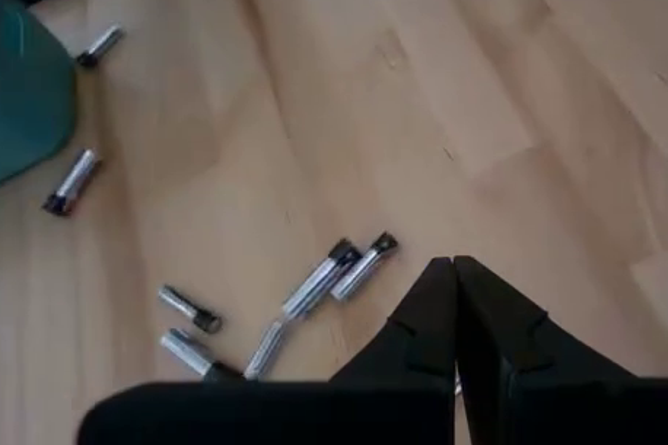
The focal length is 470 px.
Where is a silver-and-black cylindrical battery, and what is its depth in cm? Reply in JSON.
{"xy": [59, 203], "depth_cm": 31.5}
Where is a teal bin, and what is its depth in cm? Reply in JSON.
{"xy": [5, 105], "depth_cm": 29.9}
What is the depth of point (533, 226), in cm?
24.1
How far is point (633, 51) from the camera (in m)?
0.266
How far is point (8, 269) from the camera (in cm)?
31.6
